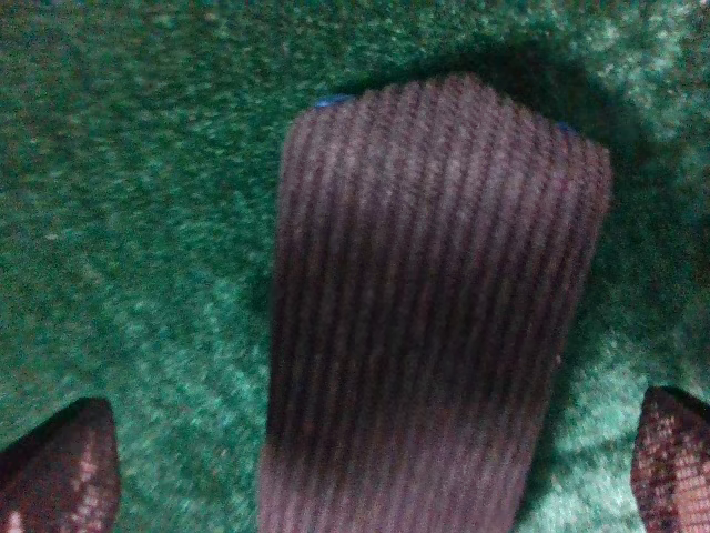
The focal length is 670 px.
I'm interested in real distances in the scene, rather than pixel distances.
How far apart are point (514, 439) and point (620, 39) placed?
77 millimetres

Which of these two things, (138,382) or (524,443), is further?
(138,382)

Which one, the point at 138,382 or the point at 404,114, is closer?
the point at 404,114

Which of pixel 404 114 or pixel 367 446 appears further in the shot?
pixel 367 446

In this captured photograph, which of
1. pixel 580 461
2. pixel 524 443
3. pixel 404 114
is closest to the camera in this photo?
pixel 404 114

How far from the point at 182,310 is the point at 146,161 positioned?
0.115 ft

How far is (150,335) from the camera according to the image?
0.158 m

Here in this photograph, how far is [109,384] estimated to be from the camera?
0.165m

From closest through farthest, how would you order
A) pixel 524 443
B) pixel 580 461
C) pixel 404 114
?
pixel 404 114 < pixel 524 443 < pixel 580 461

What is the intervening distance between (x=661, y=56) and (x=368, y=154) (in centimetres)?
5.9

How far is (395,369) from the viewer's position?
12.2cm

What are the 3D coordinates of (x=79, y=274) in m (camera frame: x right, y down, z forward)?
(-0.062, 0.001, 0.153)

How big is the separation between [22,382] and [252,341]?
0.197 feet

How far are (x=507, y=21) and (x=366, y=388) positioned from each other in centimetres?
7.2

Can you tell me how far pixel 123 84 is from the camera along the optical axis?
13.5 cm

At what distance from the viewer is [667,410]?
0.342ft

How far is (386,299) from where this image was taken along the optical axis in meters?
0.117

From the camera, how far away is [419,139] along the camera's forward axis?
108mm

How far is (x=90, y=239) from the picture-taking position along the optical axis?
14.9 centimetres

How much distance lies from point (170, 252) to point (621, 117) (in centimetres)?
9.7

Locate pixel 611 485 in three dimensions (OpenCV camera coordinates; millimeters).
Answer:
(63, 52, 164)

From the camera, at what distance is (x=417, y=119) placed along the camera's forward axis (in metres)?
0.109

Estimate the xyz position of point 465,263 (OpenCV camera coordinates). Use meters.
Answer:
(0.019, -0.001, 0.114)
